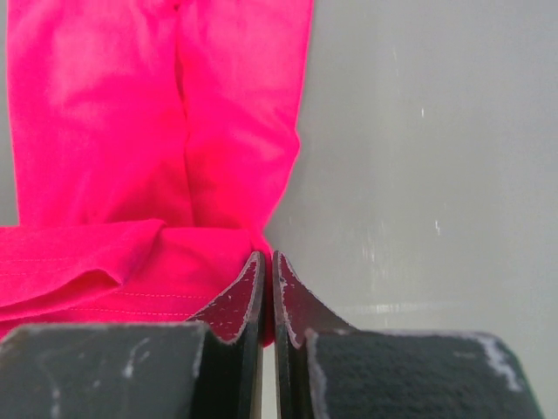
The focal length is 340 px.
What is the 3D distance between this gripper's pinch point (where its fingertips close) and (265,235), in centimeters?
10.6

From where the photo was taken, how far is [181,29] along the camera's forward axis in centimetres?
23.8

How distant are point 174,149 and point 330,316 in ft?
0.646

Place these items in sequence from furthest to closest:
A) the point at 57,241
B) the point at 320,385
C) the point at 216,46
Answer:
the point at 216,46, the point at 57,241, the point at 320,385

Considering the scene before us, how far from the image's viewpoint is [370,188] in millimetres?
254

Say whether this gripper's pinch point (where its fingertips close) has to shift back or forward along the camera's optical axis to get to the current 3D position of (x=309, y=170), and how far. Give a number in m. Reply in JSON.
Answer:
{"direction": "forward", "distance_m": 0.105}

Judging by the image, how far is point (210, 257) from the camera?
15.2 centimetres

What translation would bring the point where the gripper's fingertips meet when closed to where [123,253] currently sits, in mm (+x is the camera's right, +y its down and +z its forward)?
(-60, -3, -9)

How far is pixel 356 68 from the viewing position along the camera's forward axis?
0.825ft

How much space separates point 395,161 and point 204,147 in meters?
0.139

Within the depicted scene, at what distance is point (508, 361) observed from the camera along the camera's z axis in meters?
0.032

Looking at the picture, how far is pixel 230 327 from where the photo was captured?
0.236ft

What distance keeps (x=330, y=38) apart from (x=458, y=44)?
95 mm

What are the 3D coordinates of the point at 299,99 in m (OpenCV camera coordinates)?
(0.015, -0.081, 0.245)

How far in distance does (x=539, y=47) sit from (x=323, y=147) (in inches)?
6.96

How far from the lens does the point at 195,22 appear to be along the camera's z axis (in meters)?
0.237

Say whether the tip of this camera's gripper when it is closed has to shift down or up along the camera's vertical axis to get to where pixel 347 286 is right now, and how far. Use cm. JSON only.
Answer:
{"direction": "down", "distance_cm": 3.6}

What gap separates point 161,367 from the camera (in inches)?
1.22

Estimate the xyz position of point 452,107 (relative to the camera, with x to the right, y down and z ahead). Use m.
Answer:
(0.129, -0.078, 0.252)

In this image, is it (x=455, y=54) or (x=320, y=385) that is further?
(x=455, y=54)

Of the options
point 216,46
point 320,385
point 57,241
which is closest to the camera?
point 320,385

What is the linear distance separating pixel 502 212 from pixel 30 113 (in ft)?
1.170

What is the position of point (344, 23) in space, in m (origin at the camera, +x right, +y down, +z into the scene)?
(0.049, -0.140, 0.250)

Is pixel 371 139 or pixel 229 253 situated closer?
pixel 229 253

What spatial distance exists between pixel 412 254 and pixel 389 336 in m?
0.240

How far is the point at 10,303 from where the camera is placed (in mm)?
143
